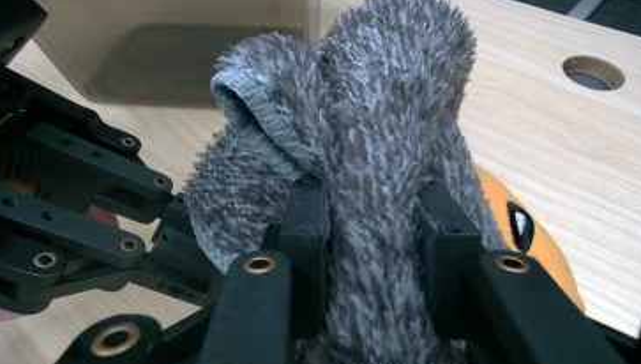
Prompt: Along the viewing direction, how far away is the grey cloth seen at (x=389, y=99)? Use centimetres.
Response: approximately 8.9 cm

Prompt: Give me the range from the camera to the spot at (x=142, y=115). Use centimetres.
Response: approximately 31.1 cm

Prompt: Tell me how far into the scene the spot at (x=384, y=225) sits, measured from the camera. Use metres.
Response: approximately 0.078 m

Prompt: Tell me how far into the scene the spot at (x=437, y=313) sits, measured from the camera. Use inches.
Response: approximately 2.9 in

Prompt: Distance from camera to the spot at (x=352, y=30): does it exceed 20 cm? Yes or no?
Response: no

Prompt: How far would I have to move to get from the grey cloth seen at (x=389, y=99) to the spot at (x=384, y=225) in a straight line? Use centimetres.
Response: approximately 3.0 cm

